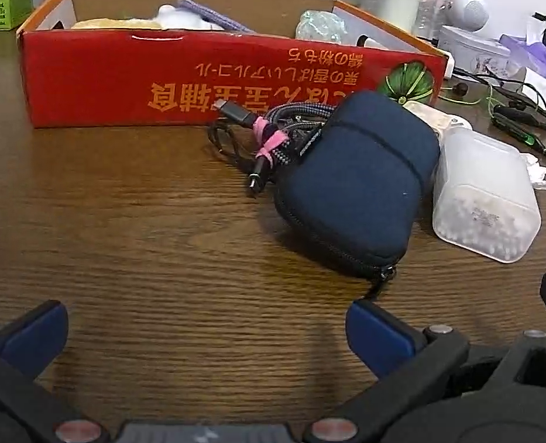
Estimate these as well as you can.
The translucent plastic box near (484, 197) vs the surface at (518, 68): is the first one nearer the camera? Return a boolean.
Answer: true
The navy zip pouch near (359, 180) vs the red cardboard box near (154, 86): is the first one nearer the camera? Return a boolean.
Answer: true
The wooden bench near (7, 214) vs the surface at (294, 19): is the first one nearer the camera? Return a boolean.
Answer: true
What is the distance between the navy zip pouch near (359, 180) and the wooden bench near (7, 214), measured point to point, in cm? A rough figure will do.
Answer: Straight line: 18 cm.
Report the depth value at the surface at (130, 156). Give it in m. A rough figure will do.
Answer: 0.26 m.
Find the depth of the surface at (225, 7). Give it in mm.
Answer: Close to 464 mm.
